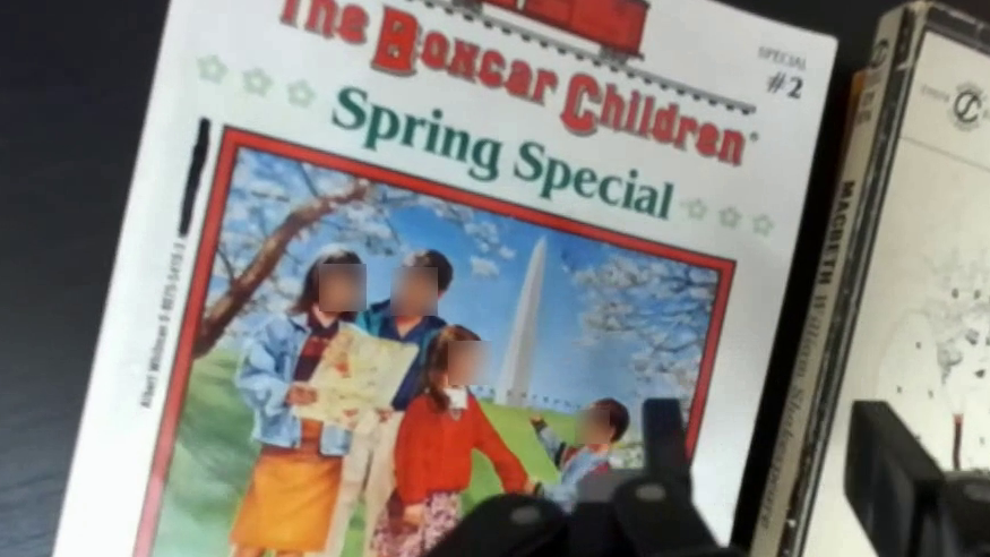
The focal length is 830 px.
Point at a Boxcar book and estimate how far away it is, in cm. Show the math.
Pixel: (464, 210)
Opposite edges: (103, 323), (744, 458)
Span in pixels = sqrt((744 - 103)^2 + (458 - 323)^2) = 655 px
Actual span ≈ 13.6 cm
Distance from the camera = focal length * actual span / span in pixels = 830 * 13.6 / 655 = 17.2 cm
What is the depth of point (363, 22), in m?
0.168
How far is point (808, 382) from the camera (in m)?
0.191
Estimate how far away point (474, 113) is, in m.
0.174
